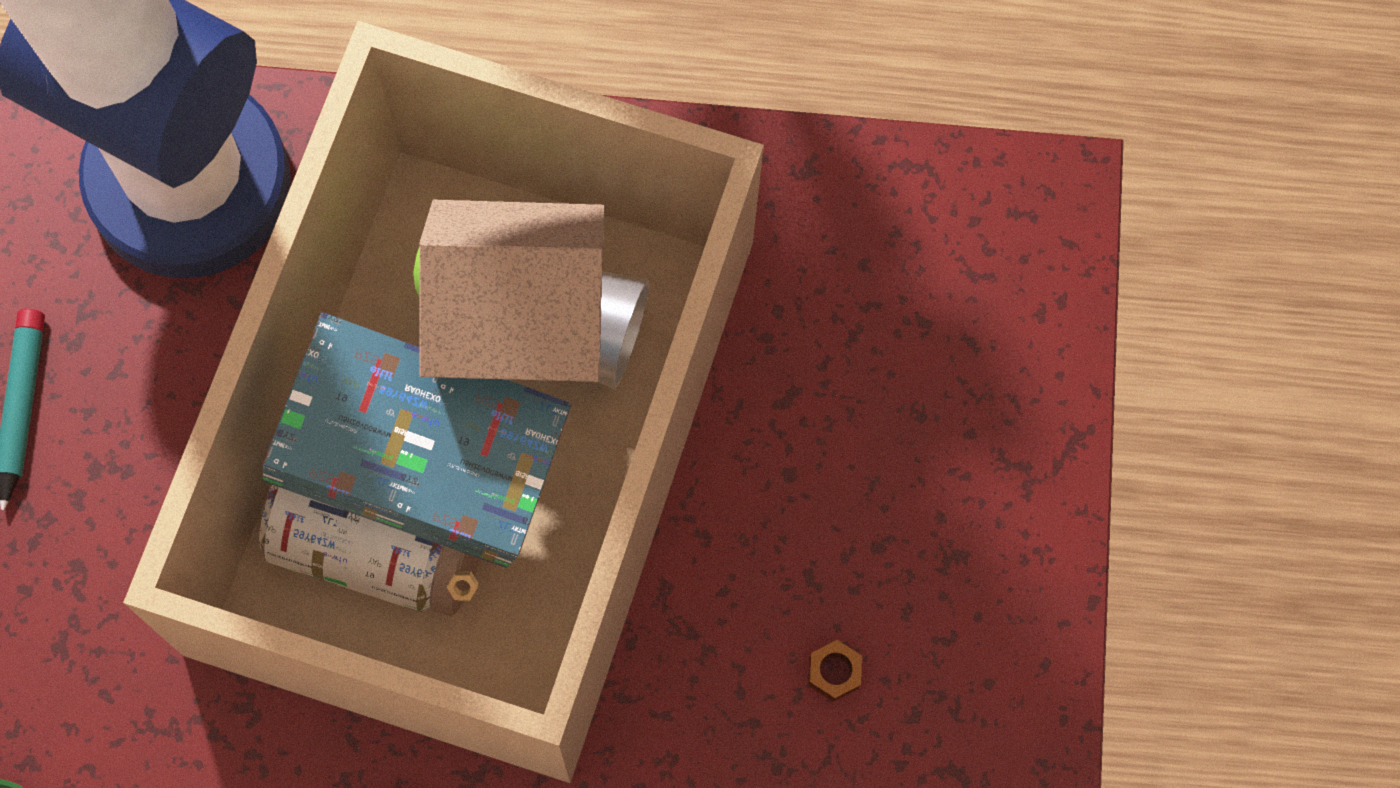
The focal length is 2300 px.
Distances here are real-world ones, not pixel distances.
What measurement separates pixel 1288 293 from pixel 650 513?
1.314 metres

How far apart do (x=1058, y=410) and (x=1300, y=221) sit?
1.128 metres

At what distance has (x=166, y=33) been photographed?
130.4cm

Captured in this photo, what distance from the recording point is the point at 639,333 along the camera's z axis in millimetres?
1525

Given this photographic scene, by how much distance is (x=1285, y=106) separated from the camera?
258.2 cm

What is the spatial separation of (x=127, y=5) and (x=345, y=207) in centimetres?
25.5

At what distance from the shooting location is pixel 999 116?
2.573m

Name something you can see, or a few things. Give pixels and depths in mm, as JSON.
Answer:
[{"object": "box", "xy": [414, 443], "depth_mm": 1341}, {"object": "marker", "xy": [19, 399], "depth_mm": 1490}]

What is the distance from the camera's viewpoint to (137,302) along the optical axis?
152.9cm

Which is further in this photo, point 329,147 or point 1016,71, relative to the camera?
point 1016,71

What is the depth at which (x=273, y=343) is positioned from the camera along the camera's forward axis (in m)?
1.390

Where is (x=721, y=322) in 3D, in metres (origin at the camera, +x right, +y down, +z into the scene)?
(0.014, -0.046, 1.494)

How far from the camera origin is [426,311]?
1299 mm

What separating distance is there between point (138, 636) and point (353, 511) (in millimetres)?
193

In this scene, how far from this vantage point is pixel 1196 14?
2.613 metres

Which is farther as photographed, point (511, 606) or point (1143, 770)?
point (1143, 770)

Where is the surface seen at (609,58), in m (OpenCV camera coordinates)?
(-0.102, -0.377, 2.585)

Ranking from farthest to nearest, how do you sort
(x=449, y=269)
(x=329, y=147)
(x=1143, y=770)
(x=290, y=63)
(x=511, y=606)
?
(x=290, y=63), (x=1143, y=770), (x=511, y=606), (x=329, y=147), (x=449, y=269)
